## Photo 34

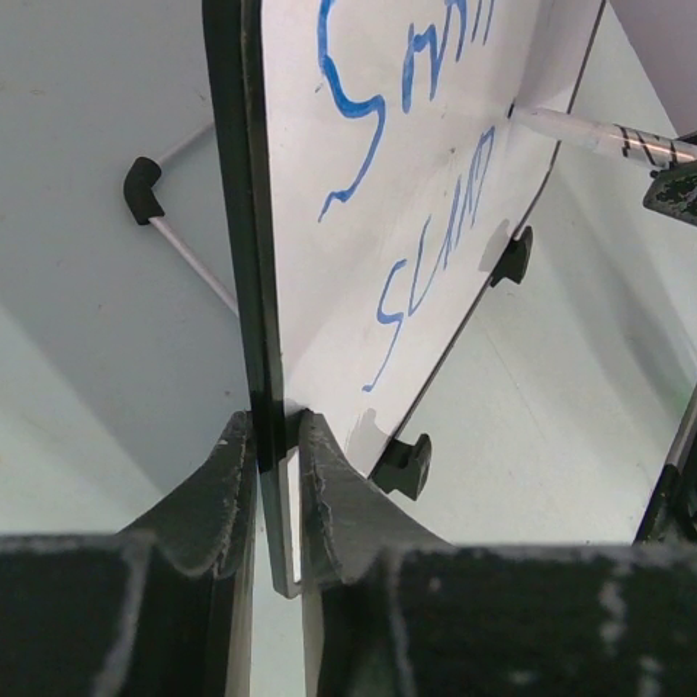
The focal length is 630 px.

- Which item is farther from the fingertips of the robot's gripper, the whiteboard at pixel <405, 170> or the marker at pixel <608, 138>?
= marker
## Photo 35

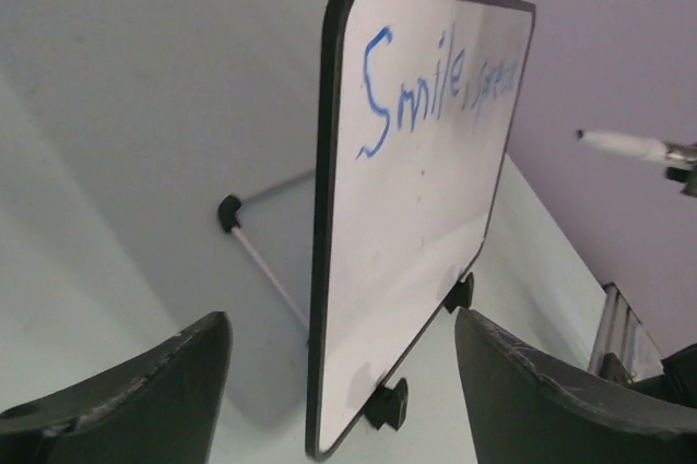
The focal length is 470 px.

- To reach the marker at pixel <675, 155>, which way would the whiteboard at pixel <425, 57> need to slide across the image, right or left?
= right
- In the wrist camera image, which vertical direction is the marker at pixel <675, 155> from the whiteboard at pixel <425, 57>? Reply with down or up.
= down
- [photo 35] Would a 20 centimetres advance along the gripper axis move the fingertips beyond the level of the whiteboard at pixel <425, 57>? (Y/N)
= Y
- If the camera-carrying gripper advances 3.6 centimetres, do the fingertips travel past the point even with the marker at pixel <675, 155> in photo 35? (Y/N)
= N
